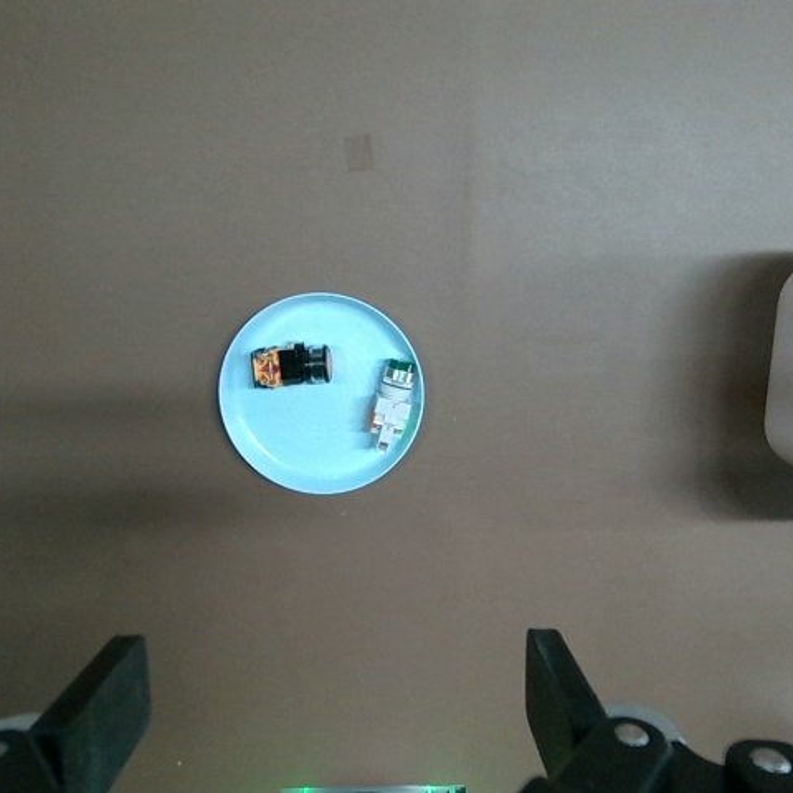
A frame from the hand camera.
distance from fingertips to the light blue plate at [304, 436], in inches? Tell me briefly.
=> Distance is 17 in.
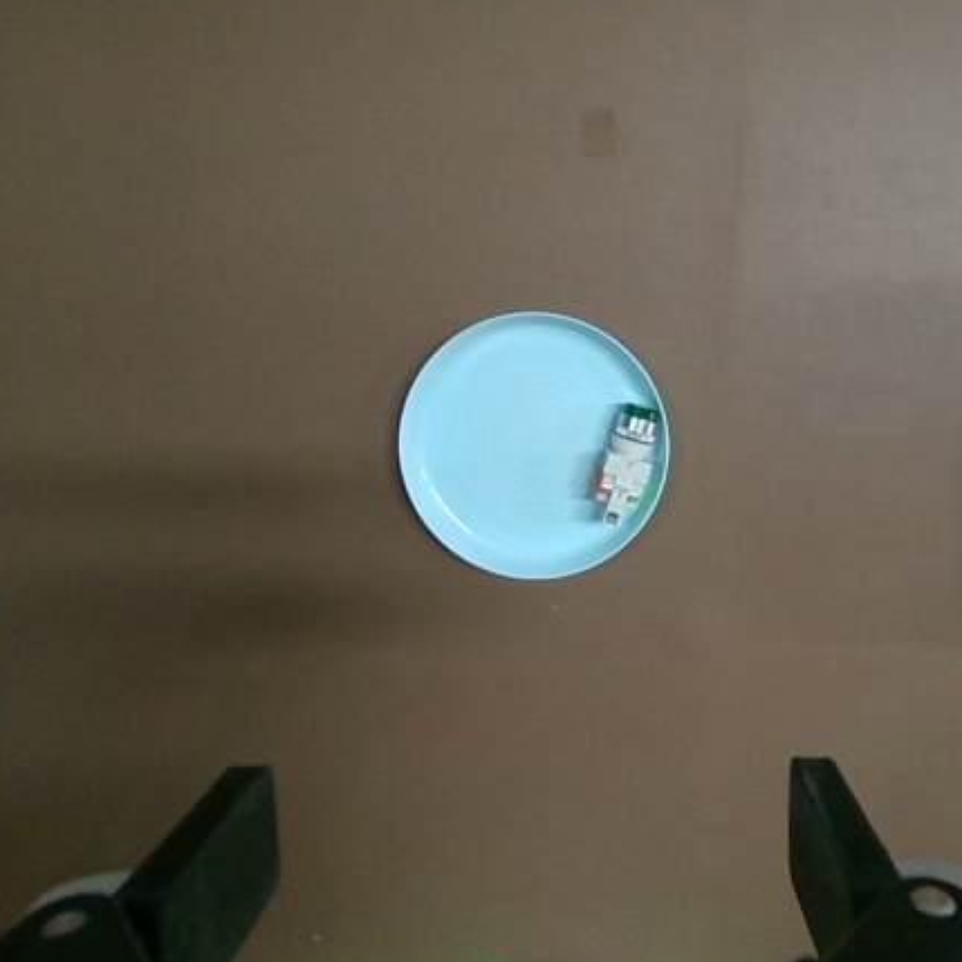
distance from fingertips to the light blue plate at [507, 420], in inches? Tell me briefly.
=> Distance is 18 in.
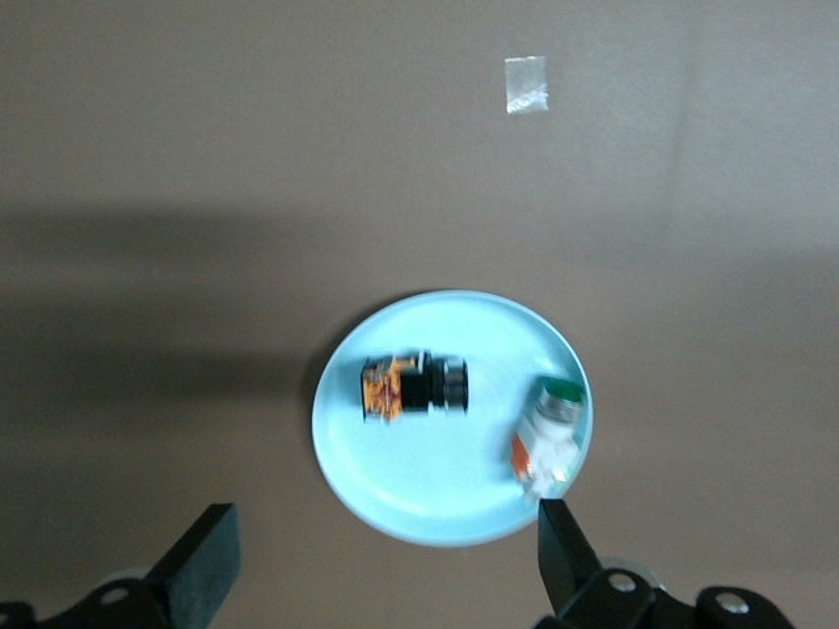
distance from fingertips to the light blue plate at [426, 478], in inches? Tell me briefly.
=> Distance is 8 in.
